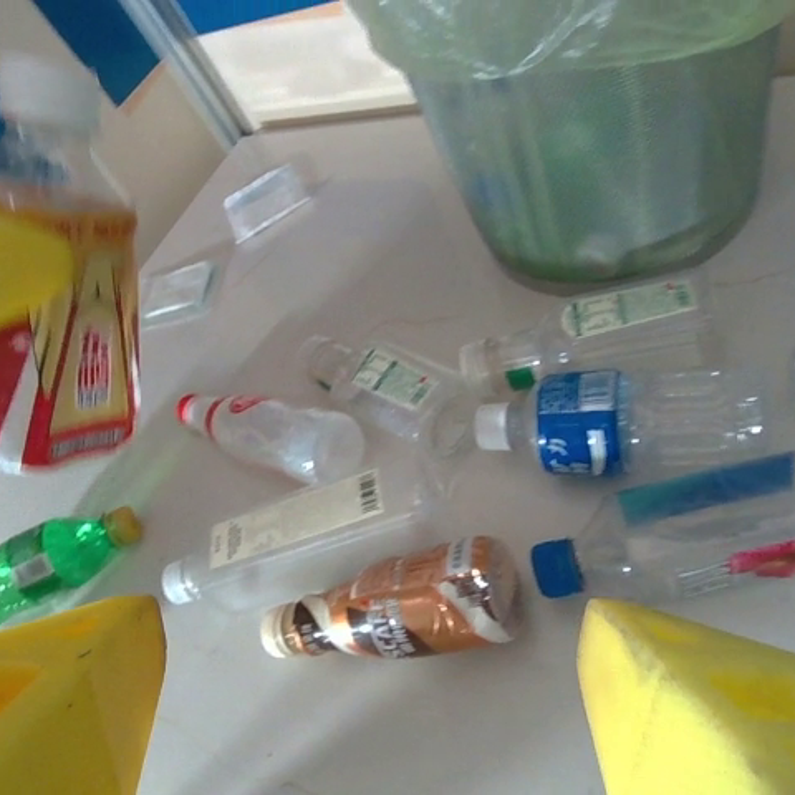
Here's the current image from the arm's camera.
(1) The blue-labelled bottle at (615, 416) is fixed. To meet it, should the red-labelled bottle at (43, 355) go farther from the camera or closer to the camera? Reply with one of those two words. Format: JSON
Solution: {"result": "farther"}
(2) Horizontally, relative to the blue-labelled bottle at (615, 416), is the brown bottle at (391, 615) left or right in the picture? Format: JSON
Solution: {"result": "left"}
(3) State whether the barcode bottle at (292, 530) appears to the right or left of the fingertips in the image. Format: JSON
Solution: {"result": "left"}
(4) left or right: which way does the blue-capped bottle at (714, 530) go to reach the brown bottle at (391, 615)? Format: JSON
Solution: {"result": "left"}
